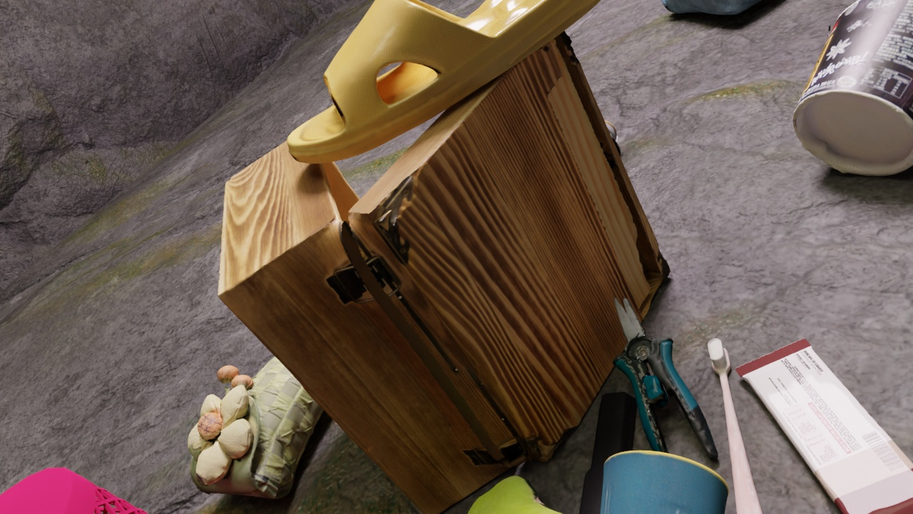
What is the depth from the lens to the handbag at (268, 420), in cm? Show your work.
Edge pixels: (273, 357), (273, 499)
Actual size across the line of sight ≈ 14.9 cm
Apparent size = 499 − 357 = 142 px
Focal length ≈ 650 px
Depth = focal length × actual size / apparent size = 650 × 14.9 / 142 = 68.2 cm
